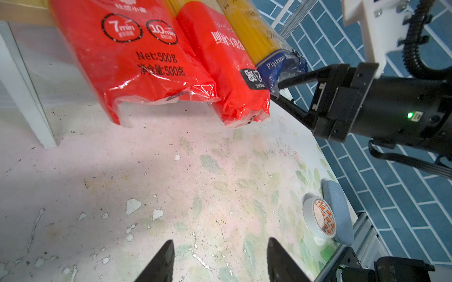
hmm, the tape roll seen at (x=322, y=226)... left of my hand or right? Return JSON.
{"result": "right"}
Along the line the hand is pointing, how far ahead of the fingertips does the tape roll seen at (x=322, y=226) lie? In millimetres, please. Return JSON.
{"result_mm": 214}
